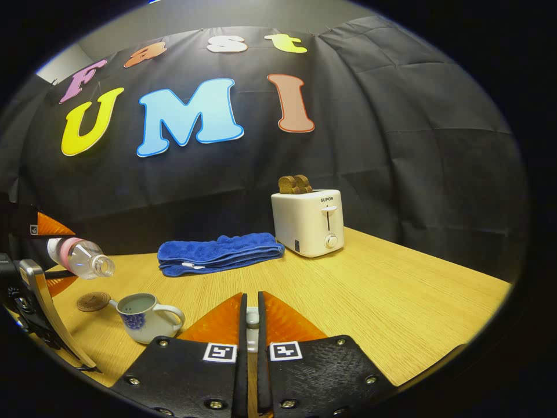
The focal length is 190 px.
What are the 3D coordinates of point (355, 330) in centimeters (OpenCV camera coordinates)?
(10.2, 16.3, 16.5)

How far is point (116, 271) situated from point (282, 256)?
498 millimetres

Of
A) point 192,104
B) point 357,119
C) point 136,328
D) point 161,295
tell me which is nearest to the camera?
point 136,328

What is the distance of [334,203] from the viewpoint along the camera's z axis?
41.0 cm

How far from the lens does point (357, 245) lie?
1.512 feet

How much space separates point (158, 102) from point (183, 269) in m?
0.674

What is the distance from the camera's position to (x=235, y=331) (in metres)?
0.080

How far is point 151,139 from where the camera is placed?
0.493m

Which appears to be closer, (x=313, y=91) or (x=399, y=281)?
(x=399, y=281)

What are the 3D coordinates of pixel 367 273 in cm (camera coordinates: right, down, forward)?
(17.6, 13.5, 30.9)

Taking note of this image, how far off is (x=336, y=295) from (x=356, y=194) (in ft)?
1.692

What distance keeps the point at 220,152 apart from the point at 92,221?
0.590 metres

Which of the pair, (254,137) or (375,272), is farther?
(254,137)

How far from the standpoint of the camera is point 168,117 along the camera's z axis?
501 mm

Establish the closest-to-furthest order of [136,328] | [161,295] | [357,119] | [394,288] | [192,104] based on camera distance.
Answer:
[136,328] → [394,288] → [161,295] → [192,104] → [357,119]

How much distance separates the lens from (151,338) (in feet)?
0.414

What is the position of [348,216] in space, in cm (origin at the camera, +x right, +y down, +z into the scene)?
(27.7, 3.3, 69.6)

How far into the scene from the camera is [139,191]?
0.502 m

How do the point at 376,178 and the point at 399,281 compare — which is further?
the point at 376,178

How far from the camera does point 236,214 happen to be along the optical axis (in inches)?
24.29

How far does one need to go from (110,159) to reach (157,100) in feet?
1.020

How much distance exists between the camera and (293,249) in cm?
46.9

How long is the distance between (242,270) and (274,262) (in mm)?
79
